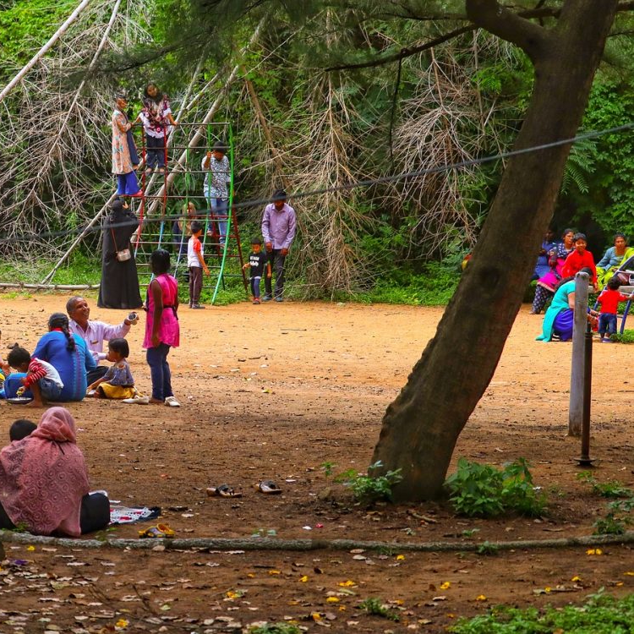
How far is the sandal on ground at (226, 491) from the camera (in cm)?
1589.8
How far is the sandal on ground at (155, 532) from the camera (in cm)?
1369.5
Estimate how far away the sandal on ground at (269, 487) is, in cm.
1609.4
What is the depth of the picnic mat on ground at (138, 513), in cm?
1468.7
